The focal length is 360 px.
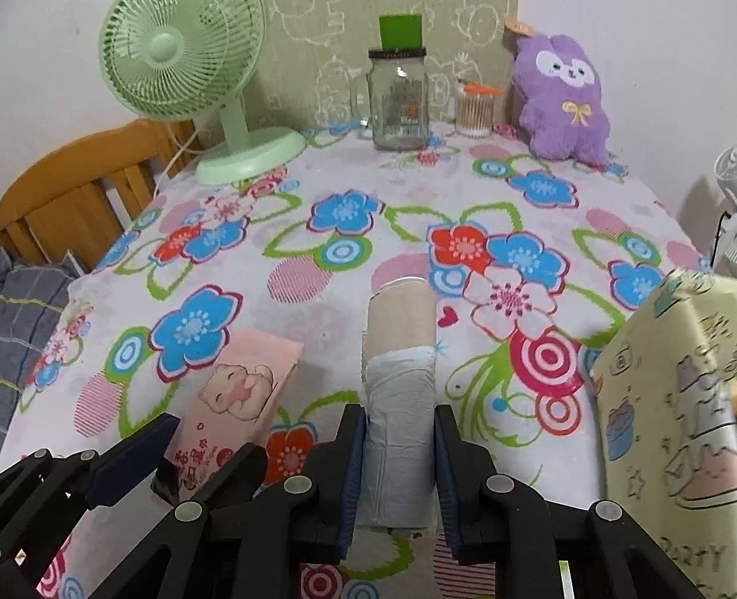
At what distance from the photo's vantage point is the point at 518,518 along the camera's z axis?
0.059 meters

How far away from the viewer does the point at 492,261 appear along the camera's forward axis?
0.272m

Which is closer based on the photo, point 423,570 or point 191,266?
point 423,570

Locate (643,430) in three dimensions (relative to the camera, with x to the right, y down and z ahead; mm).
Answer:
(117, 54, 112)

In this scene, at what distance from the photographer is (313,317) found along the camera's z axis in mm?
251

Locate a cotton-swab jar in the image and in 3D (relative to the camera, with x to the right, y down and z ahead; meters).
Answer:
(475, 114), at (0.146, -0.267, 0.447)

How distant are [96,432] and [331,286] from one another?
0.220 m

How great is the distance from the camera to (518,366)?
0.203 meters

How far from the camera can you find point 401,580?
0.128 m

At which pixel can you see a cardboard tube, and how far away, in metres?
(399, 369), 0.116 metres

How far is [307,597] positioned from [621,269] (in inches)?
12.84

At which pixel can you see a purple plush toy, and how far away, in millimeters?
(564, 101), 366 millimeters

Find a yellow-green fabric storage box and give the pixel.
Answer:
(706,393)

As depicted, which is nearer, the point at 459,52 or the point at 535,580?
the point at 535,580

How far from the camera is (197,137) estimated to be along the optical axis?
22.50 inches

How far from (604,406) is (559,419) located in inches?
1.10

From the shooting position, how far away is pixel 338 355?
225mm

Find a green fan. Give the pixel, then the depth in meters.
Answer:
(190, 56), 0.284 meters

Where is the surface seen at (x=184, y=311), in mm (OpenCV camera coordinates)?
(-154, 7, 273)

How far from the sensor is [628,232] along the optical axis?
289 millimetres

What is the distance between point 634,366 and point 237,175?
0.473 m

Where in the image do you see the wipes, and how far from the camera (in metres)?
(240, 386), 0.141 metres

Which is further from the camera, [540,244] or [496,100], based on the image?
[496,100]
